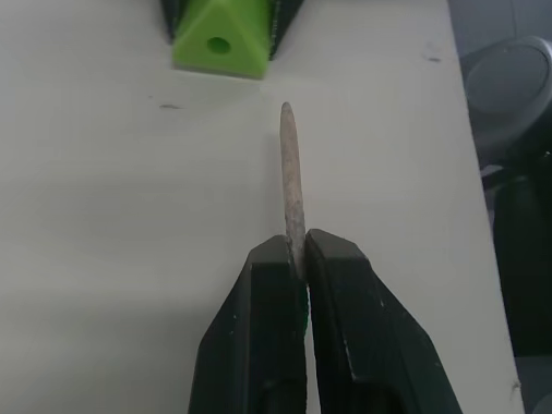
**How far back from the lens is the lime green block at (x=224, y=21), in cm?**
~12.6 cm

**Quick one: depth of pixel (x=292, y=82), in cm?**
~15.3 cm

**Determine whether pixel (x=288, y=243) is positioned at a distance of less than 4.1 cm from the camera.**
Nope

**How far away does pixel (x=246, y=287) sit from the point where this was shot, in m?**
~0.072 m

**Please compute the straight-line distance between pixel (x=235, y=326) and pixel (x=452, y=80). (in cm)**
~14.0 cm

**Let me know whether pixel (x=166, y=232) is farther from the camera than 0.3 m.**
Nope

